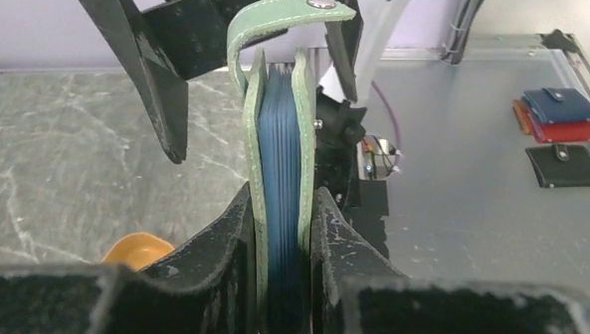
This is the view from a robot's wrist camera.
The distance between the lens and the point at <235, 130> is 783 mm.
Of the pair the point at <548, 177> and the point at <230, 222>, the one farther out is the point at <548, 177>.
In camera coordinates, the point at <29, 39> has a depth of 894 mm.
The camera sees the point at <275, 173> at a depth of 111 mm.
The camera is separated from the point at <411, 100> by 807 mm.
Looking through the camera, the point at <275, 123> is about 107 mm away.
The 3D distance between the point at <29, 39> and the point at <411, 100> comes to 794 mm.
Going straight from the point at <548, 177> to the point at <230, 222> covers 721 mm.
